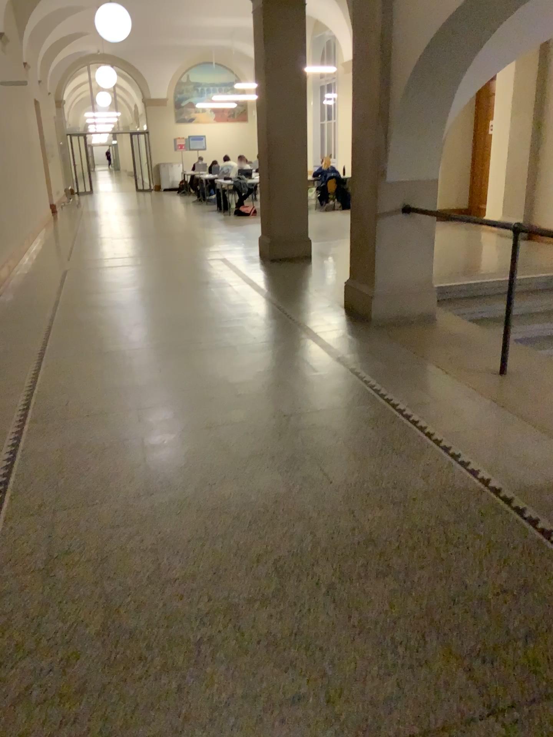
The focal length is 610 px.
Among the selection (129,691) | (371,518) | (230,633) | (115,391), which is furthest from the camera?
(115,391)

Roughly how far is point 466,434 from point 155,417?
169cm

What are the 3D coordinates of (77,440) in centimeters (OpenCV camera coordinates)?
(-104, 42, 322)

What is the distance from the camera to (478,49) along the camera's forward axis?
417 cm

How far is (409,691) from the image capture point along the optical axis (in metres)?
1.69

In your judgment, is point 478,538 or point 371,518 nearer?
point 478,538

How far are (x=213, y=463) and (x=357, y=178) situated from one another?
294 cm

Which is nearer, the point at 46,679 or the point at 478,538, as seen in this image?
the point at 46,679

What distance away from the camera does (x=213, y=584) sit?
2.12 meters

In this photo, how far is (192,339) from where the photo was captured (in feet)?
15.6

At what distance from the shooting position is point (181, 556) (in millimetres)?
2285

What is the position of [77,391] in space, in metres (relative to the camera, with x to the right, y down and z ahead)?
(-1.25, 0.20, 3.86)

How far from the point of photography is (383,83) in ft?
15.1

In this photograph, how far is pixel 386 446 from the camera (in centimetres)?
305

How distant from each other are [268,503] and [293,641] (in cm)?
78

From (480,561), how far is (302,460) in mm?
999

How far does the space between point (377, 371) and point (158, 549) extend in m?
2.13

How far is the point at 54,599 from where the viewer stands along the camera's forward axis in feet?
6.84

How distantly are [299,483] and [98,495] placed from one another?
2.95 feet

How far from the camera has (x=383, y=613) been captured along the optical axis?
1.97m

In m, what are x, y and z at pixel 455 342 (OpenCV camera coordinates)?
(1.34, -0.13, 4.53)

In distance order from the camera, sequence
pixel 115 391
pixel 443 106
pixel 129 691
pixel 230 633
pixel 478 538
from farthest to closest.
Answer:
pixel 443 106 → pixel 115 391 → pixel 478 538 → pixel 230 633 → pixel 129 691

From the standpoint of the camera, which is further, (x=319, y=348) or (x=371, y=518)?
(x=319, y=348)
